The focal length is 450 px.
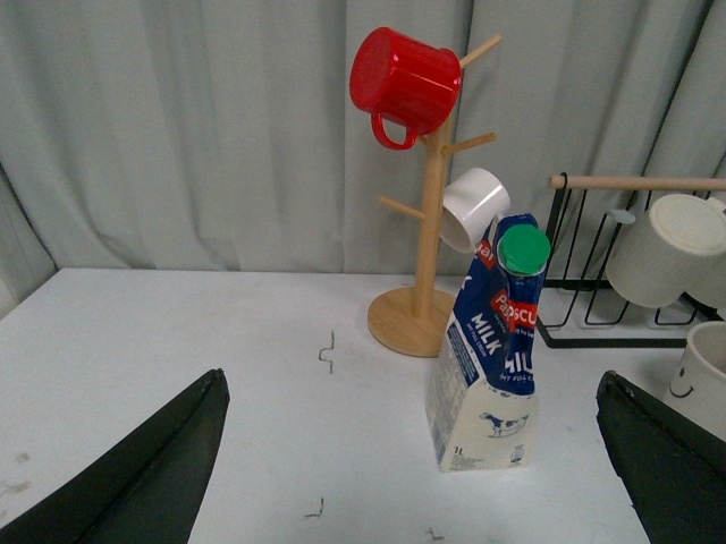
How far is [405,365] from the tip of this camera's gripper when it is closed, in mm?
393

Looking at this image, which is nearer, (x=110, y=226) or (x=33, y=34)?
(x=33, y=34)

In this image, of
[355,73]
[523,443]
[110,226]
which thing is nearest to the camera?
[523,443]

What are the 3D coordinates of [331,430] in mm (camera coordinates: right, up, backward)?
(-28, -137, -411)

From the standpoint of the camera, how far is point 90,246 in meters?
0.61

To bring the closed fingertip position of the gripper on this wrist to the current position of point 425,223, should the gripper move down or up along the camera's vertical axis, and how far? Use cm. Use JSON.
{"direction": "up", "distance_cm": 7.8}

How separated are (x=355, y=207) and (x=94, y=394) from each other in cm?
34.7

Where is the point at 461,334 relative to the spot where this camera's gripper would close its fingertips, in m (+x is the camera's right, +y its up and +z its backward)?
(0.068, -0.023, -0.255)

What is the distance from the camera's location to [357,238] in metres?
0.60

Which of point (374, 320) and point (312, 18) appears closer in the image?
point (312, 18)

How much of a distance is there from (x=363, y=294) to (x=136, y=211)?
307 millimetres

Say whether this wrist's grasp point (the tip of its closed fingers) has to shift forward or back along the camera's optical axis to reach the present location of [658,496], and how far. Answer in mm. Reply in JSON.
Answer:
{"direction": "back", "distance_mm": 19}

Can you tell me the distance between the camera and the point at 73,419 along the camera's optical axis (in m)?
0.42

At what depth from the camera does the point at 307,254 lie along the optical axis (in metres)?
0.62

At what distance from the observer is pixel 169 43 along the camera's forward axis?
1.523 ft

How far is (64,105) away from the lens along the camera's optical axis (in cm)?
50.3

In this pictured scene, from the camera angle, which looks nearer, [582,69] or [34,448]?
[34,448]

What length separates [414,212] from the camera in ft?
1.48

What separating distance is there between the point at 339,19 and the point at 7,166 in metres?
0.43

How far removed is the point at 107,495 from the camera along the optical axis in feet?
0.21

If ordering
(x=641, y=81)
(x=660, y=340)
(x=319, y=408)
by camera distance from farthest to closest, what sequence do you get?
(x=660, y=340)
(x=641, y=81)
(x=319, y=408)

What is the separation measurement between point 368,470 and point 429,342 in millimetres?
167

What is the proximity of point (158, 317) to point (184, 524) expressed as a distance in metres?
0.52

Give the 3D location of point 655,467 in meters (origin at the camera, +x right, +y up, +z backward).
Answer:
(0.054, -0.035, -0.082)

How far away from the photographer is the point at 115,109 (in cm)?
48.6

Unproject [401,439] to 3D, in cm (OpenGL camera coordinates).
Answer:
(3.4, -14.3, -40.3)

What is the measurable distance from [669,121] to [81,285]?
764 millimetres
